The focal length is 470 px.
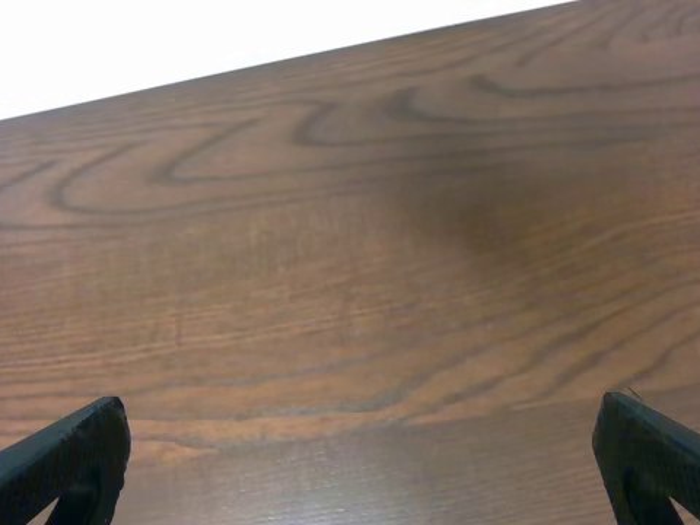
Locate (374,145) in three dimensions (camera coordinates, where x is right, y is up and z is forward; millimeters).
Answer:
(21, 104, 417)

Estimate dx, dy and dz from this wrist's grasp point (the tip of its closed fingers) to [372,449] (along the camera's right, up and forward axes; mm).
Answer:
(15, -98, 239)

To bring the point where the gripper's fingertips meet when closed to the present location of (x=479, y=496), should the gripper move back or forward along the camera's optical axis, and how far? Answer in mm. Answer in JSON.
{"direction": "forward", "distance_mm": 219}

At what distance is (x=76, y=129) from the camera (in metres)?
0.474

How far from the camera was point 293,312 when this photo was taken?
377 millimetres

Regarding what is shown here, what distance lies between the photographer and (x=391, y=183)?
402 millimetres

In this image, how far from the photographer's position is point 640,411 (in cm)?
8.2

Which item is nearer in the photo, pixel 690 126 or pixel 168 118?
pixel 690 126

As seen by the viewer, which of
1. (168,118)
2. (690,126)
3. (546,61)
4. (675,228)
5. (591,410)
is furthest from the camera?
(168,118)

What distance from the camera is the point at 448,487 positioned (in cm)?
31.9

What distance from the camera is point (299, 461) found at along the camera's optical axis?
0.339 m

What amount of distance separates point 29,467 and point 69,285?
39.9 centimetres

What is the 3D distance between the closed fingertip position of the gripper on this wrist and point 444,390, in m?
0.260

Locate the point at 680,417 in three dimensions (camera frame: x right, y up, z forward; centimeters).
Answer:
(22.1, -10.4, 31.1)

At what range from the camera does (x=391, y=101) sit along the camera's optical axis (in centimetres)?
42.9

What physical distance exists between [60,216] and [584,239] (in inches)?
18.05

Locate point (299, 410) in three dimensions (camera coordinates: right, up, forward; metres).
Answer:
(-0.037, -0.109, 0.351)

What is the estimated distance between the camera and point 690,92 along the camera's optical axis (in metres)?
0.389

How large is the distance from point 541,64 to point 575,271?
0.196 metres

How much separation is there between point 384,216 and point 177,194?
0.190 metres

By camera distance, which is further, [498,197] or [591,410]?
[498,197]

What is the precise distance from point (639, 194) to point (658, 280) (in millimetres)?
71

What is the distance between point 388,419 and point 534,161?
0.782ft

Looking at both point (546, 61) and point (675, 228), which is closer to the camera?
point (675, 228)

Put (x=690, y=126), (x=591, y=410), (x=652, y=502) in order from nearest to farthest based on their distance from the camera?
(x=652, y=502) → (x=591, y=410) → (x=690, y=126)

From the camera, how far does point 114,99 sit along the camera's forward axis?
0.479 metres

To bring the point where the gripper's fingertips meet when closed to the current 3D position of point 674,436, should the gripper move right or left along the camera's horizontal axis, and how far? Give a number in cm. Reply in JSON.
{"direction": "right", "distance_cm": 5.0}
